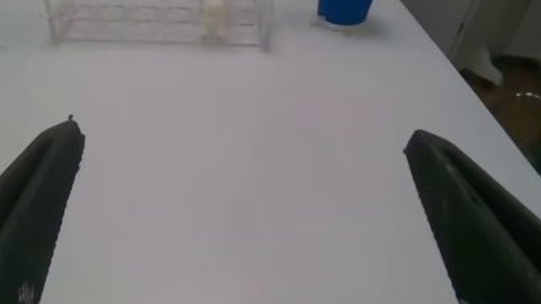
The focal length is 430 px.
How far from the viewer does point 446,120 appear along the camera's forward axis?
409 millimetres

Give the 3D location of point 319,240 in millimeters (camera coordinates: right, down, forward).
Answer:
(31, 57, 283)

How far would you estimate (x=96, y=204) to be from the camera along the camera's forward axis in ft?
0.917

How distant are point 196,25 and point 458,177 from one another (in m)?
0.405

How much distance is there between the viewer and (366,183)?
0.331 metres

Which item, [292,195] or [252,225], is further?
[292,195]

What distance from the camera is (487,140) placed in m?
0.393

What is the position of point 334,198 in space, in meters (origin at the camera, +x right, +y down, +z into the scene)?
(0.045, 0.033, 0.315)

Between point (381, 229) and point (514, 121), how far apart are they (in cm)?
155.3

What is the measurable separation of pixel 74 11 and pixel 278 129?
0.898 ft

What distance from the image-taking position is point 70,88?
0.379 m

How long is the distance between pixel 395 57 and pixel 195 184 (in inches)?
11.52

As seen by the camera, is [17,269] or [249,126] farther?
[249,126]

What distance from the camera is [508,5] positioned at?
1.718 metres

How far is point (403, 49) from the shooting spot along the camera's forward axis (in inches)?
19.92

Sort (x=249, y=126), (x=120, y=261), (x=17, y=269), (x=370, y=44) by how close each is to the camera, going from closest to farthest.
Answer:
(x=17, y=269)
(x=120, y=261)
(x=249, y=126)
(x=370, y=44)

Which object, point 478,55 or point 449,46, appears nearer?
point 449,46

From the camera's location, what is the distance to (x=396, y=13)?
58.3cm

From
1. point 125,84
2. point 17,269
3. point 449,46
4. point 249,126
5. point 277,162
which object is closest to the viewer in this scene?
point 17,269

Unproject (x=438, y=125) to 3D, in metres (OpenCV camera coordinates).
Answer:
(0.146, -0.023, 0.401)

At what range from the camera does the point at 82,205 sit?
0.277 meters

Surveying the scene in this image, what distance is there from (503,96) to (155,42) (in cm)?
163.5

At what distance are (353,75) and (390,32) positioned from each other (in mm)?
124
